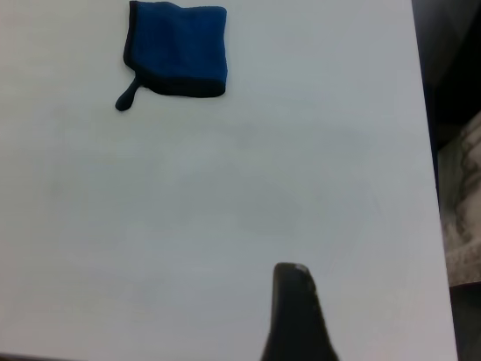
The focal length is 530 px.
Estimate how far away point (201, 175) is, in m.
0.522
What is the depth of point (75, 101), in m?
0.563
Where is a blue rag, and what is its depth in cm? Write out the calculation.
Pixel: (174, 47)
Opposite edges: (123, 55), (225, 58)
Span in pixels = sqrt((225 - 123)^2 + (58 - 55)^2) = 102 px
Actual span: about 11.1 cm
Distance = focal length * actual span / span in pixels = 530 * 11.1 / 102 = 57.7 cm
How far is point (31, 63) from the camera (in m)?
0.586
